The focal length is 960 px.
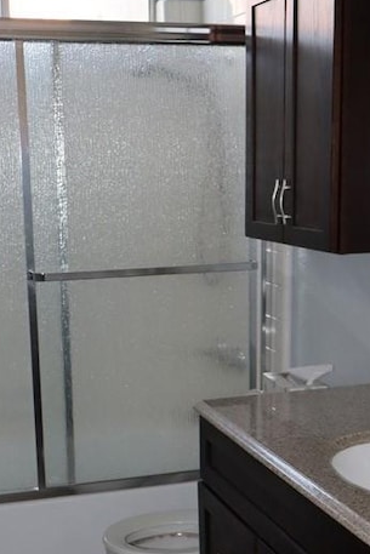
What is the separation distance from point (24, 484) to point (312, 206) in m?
1.36

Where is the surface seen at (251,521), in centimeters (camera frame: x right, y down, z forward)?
(14, 51, 195)

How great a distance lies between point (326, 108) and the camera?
2.34 m

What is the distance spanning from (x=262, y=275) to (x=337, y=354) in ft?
1.75

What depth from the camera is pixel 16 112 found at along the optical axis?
9.71 feet

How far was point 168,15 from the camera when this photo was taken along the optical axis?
3917mm

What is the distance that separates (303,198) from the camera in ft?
8.14

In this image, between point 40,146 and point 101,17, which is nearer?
point 40,146

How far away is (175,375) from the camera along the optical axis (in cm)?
323

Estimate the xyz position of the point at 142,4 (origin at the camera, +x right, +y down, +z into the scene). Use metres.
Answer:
(-0.17, -1.10, 4.04)

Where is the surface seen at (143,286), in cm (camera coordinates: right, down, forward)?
(-13, 3, 316)

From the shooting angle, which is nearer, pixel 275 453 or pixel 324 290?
pixel 275 453

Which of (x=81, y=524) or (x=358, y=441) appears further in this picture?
(x=81, y=524)

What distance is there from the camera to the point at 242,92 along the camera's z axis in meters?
3.19

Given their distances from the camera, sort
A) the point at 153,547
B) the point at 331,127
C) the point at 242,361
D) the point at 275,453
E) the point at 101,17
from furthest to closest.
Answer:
the point at 101,17, the point at 242,361, the point at 153,547, the point at 331,127, the point at 275,453

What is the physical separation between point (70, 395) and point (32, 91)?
959mm

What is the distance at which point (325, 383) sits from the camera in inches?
111

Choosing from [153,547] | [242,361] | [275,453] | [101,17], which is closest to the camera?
[275,453]

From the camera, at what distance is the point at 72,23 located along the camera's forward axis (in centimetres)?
294

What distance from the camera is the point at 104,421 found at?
10.4 ft

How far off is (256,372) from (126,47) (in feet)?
3.76

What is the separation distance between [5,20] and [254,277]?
3.70 ft

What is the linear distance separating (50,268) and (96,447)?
621mm
